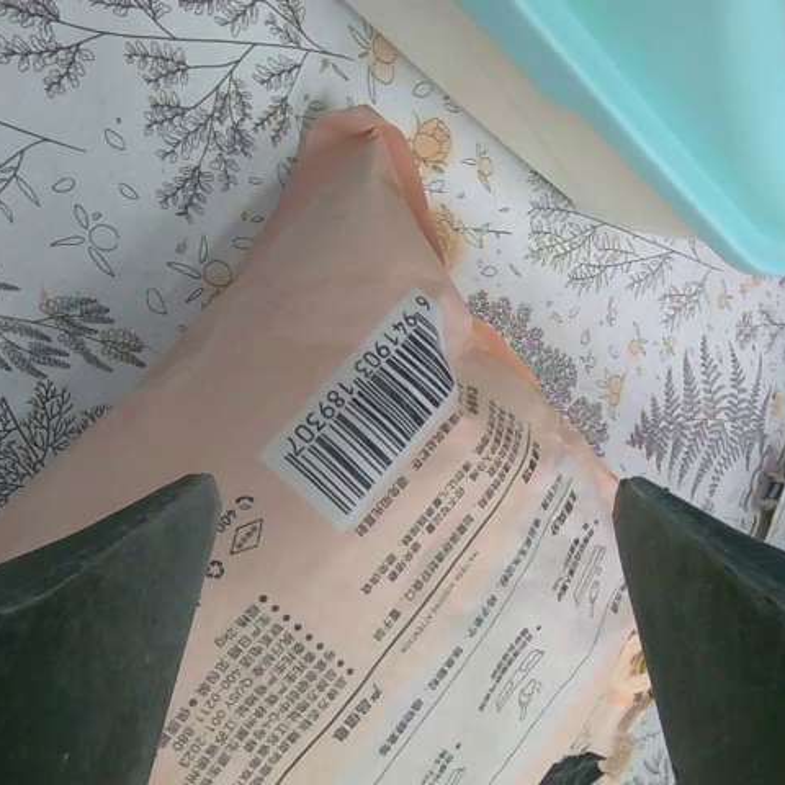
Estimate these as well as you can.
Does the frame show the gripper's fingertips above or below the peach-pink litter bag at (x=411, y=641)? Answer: above
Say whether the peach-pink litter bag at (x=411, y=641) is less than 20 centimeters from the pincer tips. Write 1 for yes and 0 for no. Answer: 1
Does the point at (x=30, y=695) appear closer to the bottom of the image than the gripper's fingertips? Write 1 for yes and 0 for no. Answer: 1
